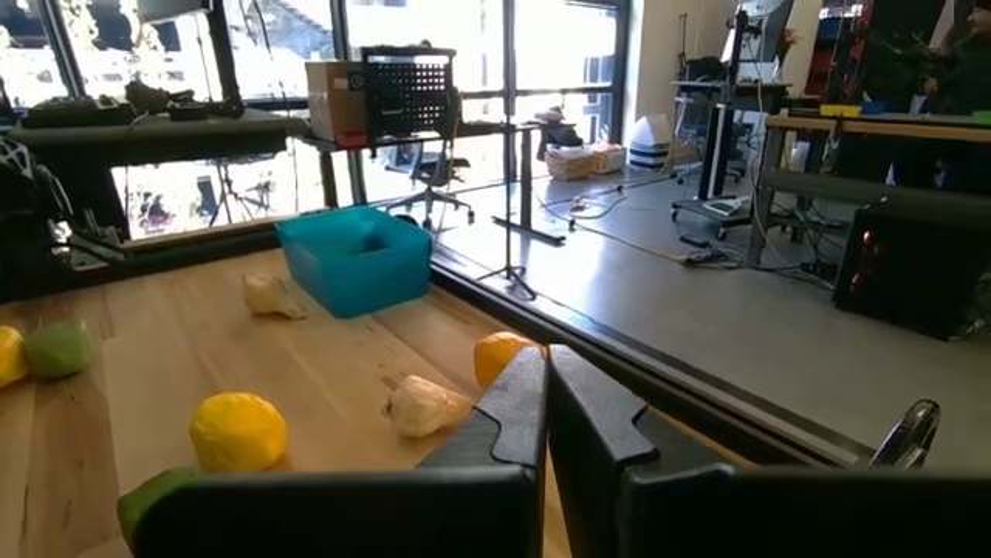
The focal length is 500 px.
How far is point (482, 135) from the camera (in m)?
2.80
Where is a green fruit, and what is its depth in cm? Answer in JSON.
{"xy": [56, 343], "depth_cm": 40.7}
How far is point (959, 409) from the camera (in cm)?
177.3
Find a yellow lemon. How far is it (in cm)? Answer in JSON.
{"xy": [239, 434], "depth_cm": 29.6}
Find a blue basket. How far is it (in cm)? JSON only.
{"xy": [377, 261], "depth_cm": 49.6}
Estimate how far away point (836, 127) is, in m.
2.34
